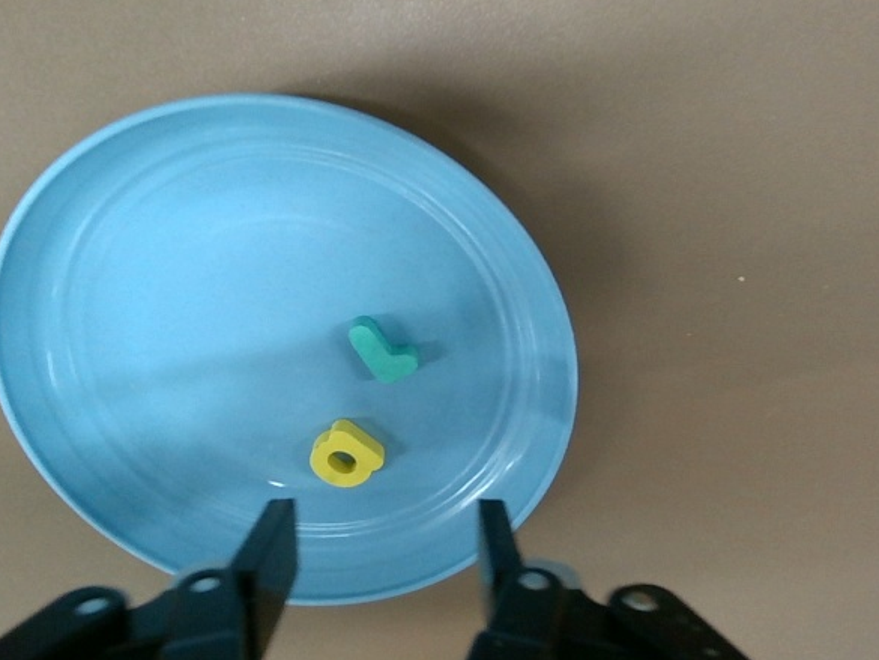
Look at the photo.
Q: How far forward must the end effector still travel before its fingertips draw level with the blue plate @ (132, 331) in mm? Roughly is fine. Write numbers in words.
A: fifty millimetres
Q: how far left-right is the blue plate relative to the hand
(in mm) Roughly is fine. Write numbers in words.
A: left: ninety-four millimetres
